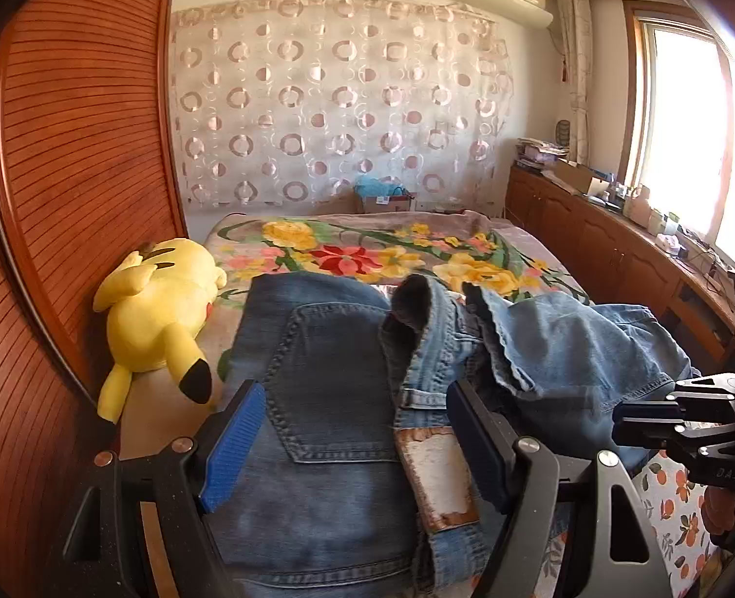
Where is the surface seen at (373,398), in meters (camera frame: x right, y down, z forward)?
(0.004, 0.068, 0.200)

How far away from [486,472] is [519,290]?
3.154 ft

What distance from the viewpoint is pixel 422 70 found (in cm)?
145.3

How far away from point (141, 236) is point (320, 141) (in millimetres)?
1315

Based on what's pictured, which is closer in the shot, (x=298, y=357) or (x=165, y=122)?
(x=298, y=357)

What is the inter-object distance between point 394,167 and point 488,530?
197.1 centimetres

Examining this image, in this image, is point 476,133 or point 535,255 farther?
point 476,133

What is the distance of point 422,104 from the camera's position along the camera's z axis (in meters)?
1.590

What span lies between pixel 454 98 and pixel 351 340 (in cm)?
196.3

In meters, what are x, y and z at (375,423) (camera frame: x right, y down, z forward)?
(0.006, 0.081, 0.185)

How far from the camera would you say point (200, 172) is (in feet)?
5.200

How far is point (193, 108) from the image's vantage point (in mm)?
1331

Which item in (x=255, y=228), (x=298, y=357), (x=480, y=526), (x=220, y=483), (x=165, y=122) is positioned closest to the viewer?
(x=220, y=483)

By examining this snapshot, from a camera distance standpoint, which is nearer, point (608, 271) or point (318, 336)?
point (318, 336)

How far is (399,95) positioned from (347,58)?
0.396 metres

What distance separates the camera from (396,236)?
1134mm

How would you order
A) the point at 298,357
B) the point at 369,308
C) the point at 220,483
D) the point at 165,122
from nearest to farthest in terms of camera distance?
the point at 220,483, the point at 298,357, the point at 369,308, the point at 165,122

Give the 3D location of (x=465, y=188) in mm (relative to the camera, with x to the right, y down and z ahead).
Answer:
(687, -770, 1927)

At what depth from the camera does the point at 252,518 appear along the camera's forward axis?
0.123m

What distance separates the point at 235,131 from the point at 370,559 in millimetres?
1965

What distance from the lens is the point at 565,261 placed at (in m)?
1.530

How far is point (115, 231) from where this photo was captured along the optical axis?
0.519 metres

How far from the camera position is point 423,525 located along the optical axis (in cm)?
12.9
